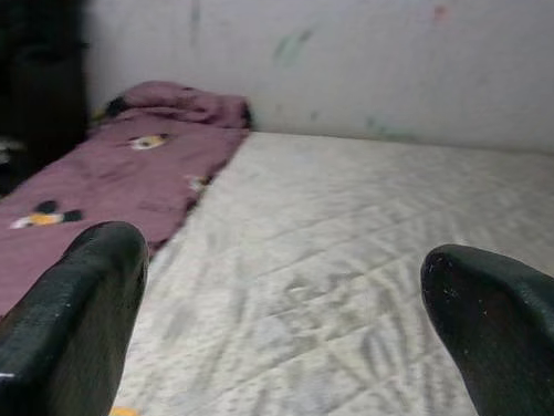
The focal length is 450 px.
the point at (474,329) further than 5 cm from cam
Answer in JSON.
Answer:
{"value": true}
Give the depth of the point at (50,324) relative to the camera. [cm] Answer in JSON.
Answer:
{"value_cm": 6}
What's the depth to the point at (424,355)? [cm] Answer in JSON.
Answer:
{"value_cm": 61}
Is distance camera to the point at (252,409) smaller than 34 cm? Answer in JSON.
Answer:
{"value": false}
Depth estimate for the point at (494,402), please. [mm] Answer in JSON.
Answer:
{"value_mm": 77}
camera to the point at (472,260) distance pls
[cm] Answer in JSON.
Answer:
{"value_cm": 9}
